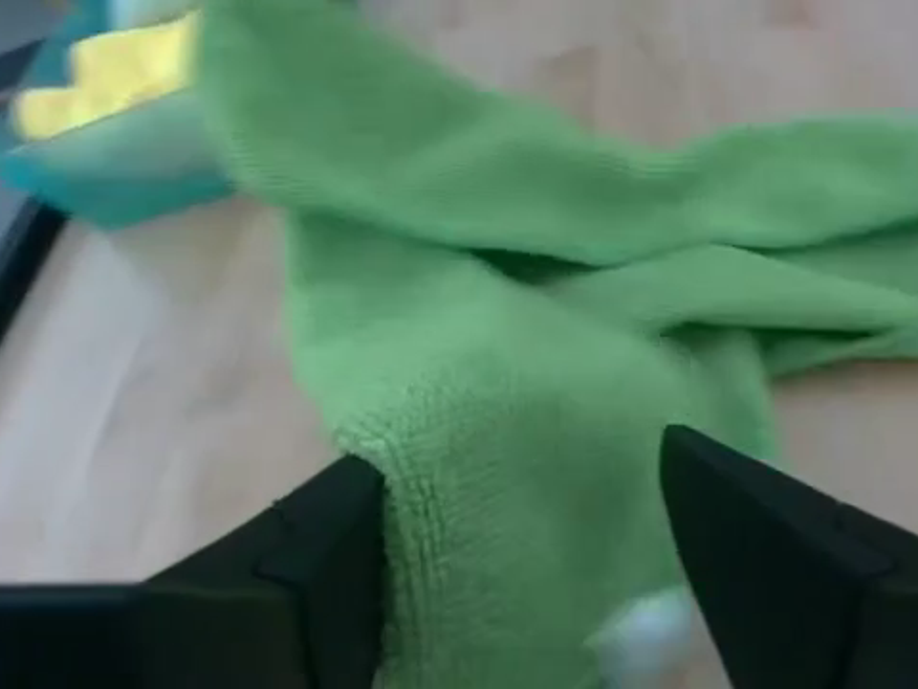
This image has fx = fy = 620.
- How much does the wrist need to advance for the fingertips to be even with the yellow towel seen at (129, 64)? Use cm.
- 31.3 cm
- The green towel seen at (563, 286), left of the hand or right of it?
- right
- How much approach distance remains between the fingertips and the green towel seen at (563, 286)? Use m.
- 0.106 m
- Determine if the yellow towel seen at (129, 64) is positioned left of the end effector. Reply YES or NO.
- YES
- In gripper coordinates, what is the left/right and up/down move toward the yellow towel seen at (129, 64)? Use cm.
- 22.6 cm to the left and 9.2 cm up
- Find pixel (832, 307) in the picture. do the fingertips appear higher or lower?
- lower
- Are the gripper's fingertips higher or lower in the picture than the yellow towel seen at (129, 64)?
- lower
